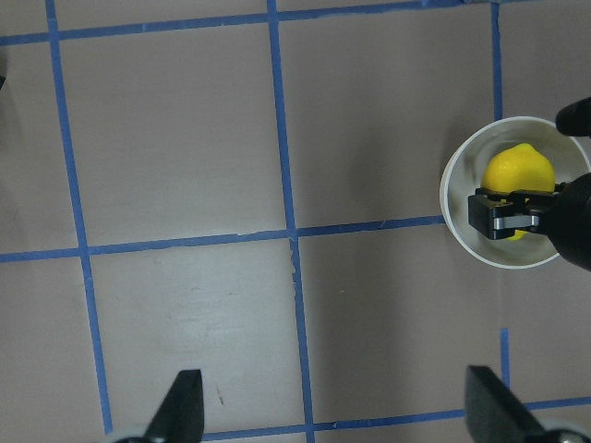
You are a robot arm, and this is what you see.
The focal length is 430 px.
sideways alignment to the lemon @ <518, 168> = Right: 202mm
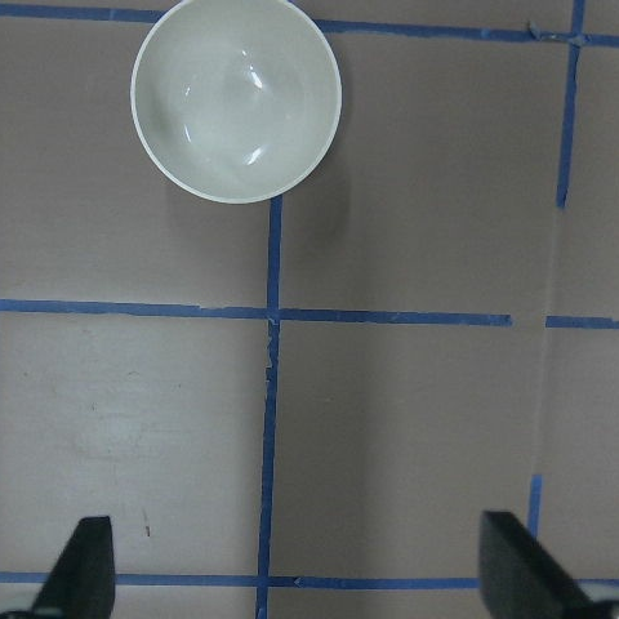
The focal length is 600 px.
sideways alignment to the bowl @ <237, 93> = Left: 19mm
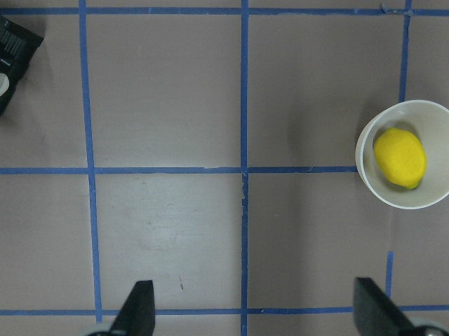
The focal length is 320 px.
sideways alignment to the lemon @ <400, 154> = Right: 231mm
